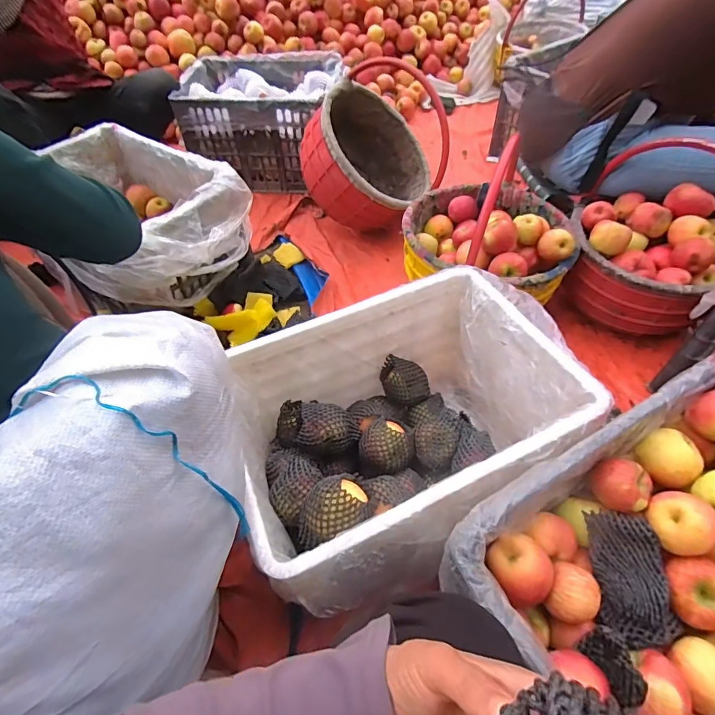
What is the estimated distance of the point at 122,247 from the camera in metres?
0.58

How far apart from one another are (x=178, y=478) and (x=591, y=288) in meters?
0.96

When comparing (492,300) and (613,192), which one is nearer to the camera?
(492,300)

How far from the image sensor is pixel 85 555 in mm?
309

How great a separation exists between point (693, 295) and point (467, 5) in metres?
2.18

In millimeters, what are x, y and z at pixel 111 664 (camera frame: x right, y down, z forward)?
(-192, 239, 330)

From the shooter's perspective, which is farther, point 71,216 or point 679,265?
point 679,265

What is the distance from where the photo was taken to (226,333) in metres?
1.01

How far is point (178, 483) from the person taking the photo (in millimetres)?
360

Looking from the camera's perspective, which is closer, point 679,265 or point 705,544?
point 705,544

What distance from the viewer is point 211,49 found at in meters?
1.85

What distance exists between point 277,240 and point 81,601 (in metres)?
1.12

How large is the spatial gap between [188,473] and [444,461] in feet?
1.42

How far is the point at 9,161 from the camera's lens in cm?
40.9

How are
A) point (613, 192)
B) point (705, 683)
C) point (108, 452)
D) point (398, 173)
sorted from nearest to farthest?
point (108, 452) → point (705, 683) → point (613, 192) → point (398, 173)

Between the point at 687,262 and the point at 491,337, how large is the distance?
50.6 cm

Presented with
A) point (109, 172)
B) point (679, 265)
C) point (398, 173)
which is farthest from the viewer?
point (398, 173)

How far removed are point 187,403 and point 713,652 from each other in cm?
61.0

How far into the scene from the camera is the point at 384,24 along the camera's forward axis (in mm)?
1975

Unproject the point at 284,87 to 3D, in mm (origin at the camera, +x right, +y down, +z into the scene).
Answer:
(-258, -962, 1508)

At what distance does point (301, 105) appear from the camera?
50.48 inches

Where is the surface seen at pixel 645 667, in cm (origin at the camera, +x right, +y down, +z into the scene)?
(30.6, 33.0, 45.0)

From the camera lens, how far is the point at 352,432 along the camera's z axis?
702 mm
